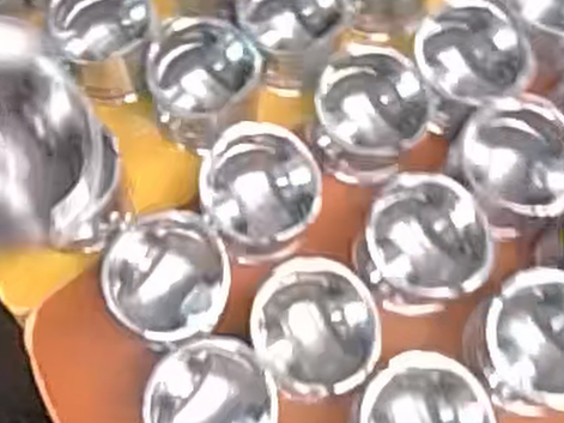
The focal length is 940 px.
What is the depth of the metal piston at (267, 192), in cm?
72.6
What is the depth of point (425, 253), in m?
0.665
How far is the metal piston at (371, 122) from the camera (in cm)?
75.9
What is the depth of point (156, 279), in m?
0.666
